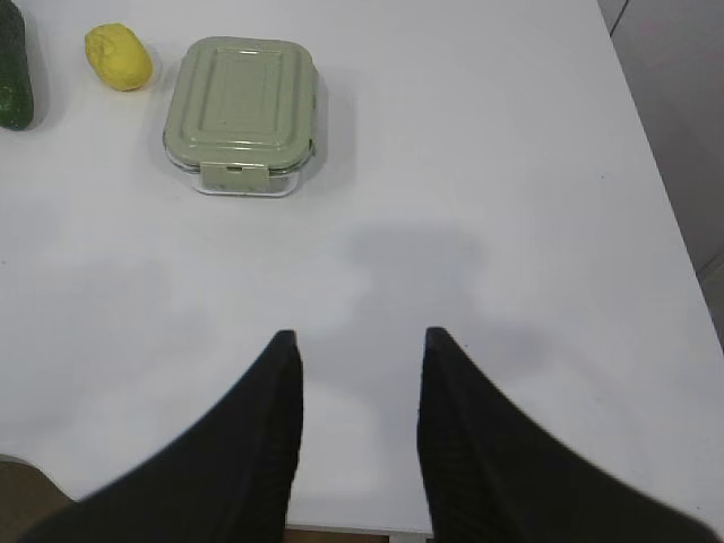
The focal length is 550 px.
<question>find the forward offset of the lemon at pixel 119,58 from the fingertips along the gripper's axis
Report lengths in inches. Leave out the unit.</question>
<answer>15.3</answer>
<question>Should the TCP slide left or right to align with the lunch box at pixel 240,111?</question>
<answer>left</answer>
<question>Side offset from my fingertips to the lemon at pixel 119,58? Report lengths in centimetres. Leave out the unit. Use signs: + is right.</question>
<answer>-18.9</answer>
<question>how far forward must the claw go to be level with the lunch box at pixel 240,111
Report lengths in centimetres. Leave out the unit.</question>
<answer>31.2</answer>
